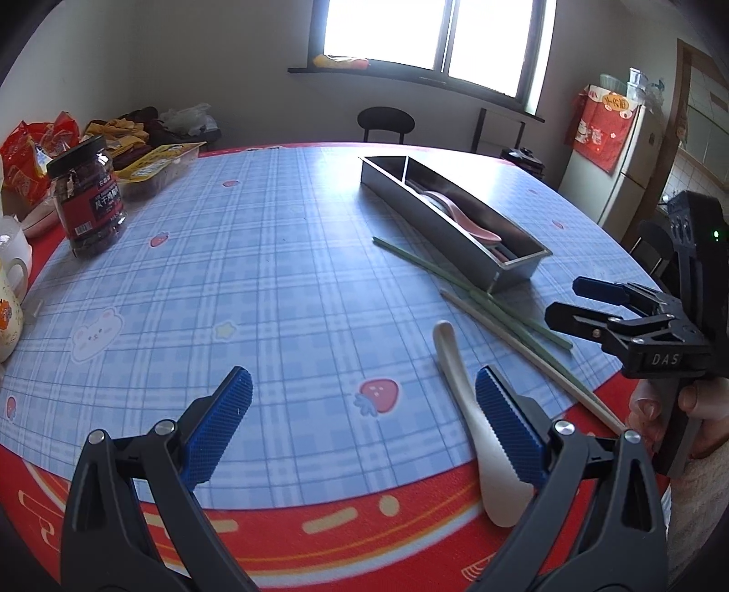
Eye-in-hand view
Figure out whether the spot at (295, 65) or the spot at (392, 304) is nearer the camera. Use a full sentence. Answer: Checking the spot at (392, 304) against the spot at (295, 65), the one with less depth is the spot at (392, 304).
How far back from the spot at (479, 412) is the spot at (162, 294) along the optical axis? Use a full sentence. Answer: In this image, the spot at (162, 294) is behind the spot at (479, 412) by roughly 4.8 cm.
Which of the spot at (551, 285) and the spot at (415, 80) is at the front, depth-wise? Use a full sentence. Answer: Weighing the spot at (551, 285) against the spot at (415, 80) for camera distance, the nearer is the spot at (551, 285).
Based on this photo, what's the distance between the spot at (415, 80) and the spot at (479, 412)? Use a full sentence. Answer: Taking depth into account, the spot at (415, 80) and the spot at (479, 412) are 145.0 cm apart.
